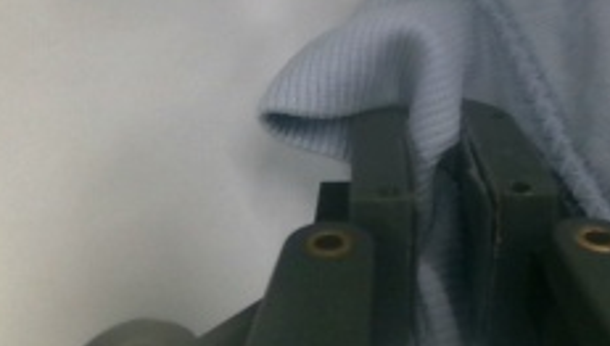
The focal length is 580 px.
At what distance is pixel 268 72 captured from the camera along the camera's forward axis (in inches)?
5.09

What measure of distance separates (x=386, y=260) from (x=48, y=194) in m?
0.076

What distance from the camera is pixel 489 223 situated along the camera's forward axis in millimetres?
74

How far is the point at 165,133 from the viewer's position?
0.125 meters

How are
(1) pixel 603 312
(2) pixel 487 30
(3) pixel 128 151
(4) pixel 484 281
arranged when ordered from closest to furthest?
1. (1) pixel 603 312
2. (4) pixel 484 281
3. (2) pixel 487 30
4. (3) pixel 128 151

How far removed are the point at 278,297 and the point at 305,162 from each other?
39mm

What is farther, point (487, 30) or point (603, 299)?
point (487, 30)

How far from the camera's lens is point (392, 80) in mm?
98

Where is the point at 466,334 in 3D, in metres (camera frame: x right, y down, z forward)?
(0.024, 0.023, 0.084)

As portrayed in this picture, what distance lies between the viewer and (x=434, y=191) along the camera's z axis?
93 mm

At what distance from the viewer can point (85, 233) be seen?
0.382ft

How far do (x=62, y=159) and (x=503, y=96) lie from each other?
8.9 centimetres

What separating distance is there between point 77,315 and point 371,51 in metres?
0.070

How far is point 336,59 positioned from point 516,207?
4.0 cm

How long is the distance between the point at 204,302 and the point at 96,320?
19 millimetres

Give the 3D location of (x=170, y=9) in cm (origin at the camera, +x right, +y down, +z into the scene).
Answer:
(-3.2, -4.0, 14.0)

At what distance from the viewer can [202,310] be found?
4.25 inches

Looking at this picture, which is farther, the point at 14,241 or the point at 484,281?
the point at 14,241

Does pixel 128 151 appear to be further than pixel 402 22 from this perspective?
Yes

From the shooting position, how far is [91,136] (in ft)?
0.413

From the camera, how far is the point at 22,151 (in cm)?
12.6

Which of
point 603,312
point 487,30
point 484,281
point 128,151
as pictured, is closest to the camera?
point 603,312

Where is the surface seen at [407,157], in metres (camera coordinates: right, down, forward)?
(0.016, -0.002, 0.086)
